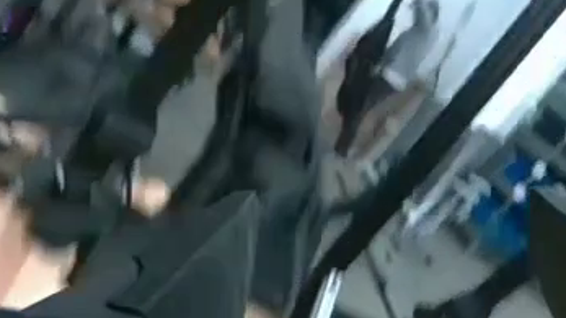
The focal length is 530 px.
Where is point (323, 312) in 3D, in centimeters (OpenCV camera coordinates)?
(6.1, 22.0, 77.5)

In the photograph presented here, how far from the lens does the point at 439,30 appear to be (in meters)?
4.79

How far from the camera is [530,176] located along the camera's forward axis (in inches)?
180.93

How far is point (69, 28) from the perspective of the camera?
3.09m

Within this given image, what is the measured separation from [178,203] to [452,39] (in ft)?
15.90

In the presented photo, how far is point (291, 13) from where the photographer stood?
460 mm

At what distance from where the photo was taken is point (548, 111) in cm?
464.4

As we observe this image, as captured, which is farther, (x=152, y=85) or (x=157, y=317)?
(x=152, y=85)

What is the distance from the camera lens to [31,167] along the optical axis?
0.70 meters

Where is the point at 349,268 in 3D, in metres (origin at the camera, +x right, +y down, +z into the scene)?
(0.102, 0.161, 0.790)

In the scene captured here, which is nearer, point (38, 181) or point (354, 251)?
point (38, 181)

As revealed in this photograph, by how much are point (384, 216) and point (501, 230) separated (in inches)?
165.24

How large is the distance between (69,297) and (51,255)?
627mm

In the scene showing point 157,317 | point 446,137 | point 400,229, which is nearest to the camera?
point 157,317

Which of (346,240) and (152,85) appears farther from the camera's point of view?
(346,240)

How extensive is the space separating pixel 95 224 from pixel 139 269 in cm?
66.0

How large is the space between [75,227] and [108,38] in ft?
8.53

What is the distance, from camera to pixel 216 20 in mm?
599

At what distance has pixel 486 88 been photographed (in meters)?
0.67

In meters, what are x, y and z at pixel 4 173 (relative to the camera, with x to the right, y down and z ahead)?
(-0.337, 0.016, 0.694)

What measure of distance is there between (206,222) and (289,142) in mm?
305

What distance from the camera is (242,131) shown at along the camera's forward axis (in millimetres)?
381

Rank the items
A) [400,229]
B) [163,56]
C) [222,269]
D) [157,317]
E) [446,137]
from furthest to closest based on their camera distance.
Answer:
1. [400,229]
2. [446,137]
3. [163,56]
4. [222,269]
5. [157,317]
